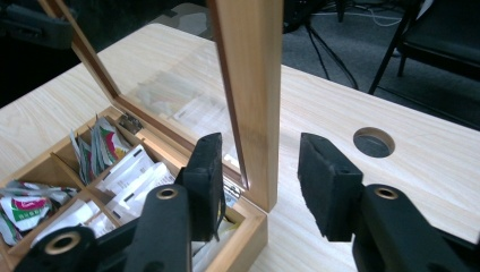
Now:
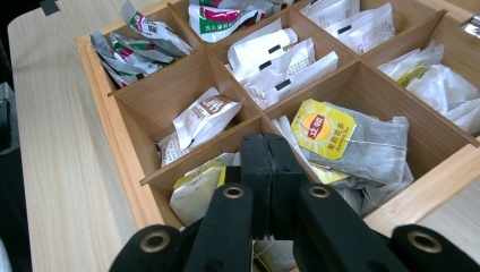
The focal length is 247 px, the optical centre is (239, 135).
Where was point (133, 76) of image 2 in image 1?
out of view
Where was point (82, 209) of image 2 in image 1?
out of view
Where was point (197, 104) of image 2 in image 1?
out of view
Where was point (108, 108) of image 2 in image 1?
out of view
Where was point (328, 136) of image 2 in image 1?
out of view
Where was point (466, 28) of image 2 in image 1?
hidden
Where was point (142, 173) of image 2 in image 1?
out of view
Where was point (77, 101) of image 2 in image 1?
out of view
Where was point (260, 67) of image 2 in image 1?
hidden
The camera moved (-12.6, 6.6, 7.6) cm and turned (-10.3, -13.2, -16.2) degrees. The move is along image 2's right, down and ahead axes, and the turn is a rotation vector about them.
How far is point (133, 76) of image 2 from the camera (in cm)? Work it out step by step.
Match in image 1: out of view, so can't triangulate
Estimated depth ≈ 16.1 cm
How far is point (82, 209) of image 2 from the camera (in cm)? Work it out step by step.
Match in image 1: out of view, so can't triangulate
Estimated depth ≈ 20.0 cm
